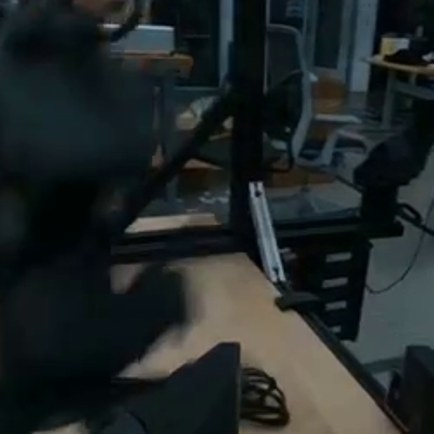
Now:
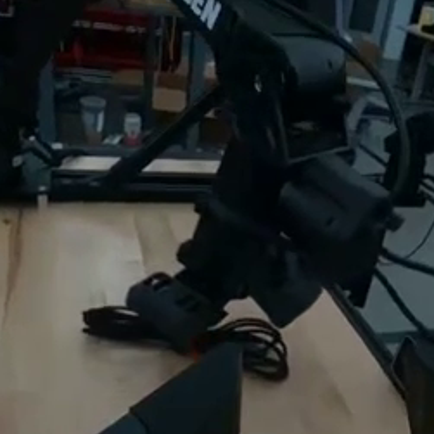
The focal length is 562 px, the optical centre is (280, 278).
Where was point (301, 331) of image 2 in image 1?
[292, 374]
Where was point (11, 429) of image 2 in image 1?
out of view
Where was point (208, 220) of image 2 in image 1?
moved
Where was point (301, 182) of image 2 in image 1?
moved
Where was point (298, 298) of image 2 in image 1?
moved
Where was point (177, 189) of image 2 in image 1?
[157, 247]
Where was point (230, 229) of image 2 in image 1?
moved
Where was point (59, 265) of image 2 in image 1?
hidden
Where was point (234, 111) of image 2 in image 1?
moved
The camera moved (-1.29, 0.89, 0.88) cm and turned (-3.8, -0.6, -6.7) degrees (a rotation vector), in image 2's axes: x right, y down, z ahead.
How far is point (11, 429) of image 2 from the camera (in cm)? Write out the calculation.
Same point in image 1: out of view, so can't triangulate
Depth by eye: about 41.0 cm
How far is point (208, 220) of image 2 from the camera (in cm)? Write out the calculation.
Same point in image 1: it moved, so can't triangulate
Depth by eye: about 42.5 cm
